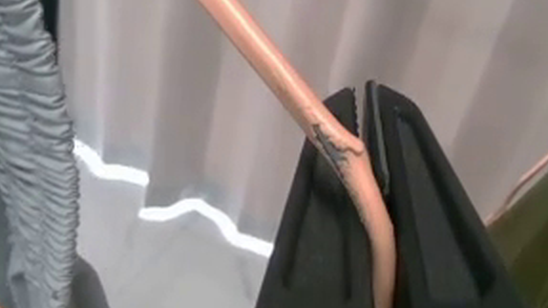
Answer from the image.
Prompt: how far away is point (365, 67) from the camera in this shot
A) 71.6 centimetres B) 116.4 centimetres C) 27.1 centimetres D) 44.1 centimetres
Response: B)

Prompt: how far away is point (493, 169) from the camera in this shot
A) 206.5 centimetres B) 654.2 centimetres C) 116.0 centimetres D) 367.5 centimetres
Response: C)

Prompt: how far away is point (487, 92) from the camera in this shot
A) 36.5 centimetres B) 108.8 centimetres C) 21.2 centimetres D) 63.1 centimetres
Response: B)

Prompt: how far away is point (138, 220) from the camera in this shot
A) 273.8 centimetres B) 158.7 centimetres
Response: B)

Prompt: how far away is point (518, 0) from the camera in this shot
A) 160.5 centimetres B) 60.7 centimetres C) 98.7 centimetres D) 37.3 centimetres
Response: C)

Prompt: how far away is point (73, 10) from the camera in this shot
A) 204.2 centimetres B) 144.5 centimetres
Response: B)

